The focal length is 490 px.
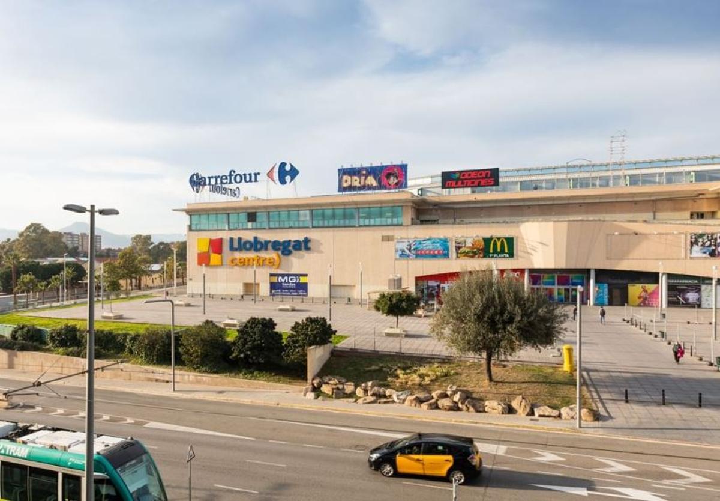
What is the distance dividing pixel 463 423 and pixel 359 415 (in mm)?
5934

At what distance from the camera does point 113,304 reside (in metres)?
67.2

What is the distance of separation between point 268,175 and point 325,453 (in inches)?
2317

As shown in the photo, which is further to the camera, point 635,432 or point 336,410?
point 336,410

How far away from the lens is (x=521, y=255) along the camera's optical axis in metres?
66.1

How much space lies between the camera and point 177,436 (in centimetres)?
2502

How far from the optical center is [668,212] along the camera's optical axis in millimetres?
66438

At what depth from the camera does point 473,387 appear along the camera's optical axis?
31.4 m

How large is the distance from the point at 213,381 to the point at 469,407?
18.9 m

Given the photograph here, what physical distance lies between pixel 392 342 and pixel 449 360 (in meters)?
7.68

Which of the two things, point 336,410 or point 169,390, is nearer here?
point 336,410

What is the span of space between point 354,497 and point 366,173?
192ft

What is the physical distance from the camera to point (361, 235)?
7356 cm

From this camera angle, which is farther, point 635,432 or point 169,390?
point 169,390

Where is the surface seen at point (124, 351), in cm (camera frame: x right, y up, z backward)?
(-2063, -880, -4331)

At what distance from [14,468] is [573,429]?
77.3ft

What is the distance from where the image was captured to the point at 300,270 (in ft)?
253

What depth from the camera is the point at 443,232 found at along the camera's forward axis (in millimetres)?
69312

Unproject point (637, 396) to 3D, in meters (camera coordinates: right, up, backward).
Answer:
(16.24, -8.55, -28.94)

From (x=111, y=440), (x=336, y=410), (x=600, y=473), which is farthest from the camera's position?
(x=336, y=410)

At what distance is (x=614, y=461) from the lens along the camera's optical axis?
20.8 meters

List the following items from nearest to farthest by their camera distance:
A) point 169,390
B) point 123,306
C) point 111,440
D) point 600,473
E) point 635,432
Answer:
point 111,440 → point 600,473 → point 635,432 → point 169,390 → point 123,306

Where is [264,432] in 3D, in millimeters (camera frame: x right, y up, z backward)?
(-4917, -9356, -25406)
